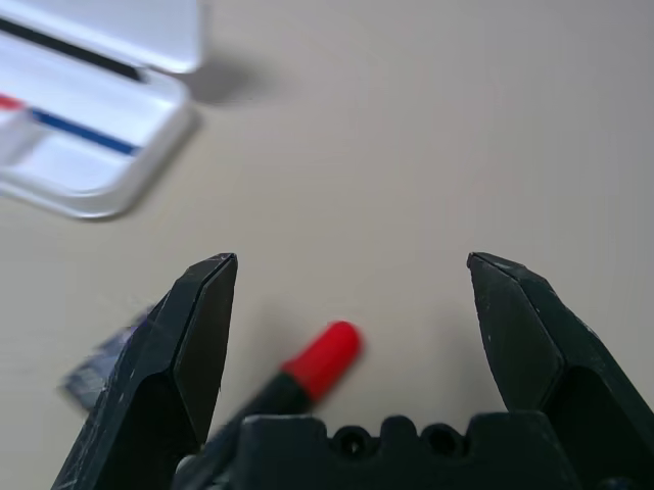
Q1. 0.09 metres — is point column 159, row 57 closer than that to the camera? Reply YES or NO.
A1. NO

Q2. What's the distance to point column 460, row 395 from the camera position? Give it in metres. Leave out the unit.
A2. 0.156

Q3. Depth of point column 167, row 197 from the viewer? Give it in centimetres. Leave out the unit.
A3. 18.8

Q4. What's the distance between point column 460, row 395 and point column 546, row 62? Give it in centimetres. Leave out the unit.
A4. 26.2

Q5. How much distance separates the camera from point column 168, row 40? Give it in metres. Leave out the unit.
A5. 0.207

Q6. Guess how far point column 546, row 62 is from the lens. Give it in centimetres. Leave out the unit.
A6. 29.4

